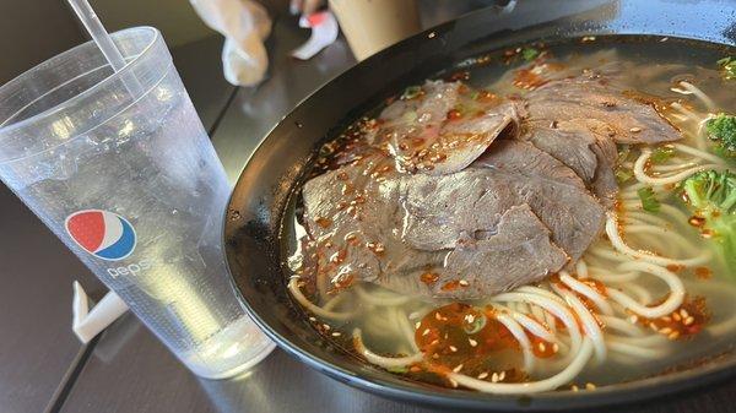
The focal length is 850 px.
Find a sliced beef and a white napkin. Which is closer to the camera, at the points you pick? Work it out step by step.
Sliced beef: at (498, 196), depth ~ 37.9 cm
White napkin: at (95, 316), depth ~ 43.5 cm
Depths: 37.9 < 43.5
Closer: sliced beef
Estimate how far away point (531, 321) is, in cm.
34.6
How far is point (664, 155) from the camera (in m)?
0.397
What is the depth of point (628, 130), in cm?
40.4
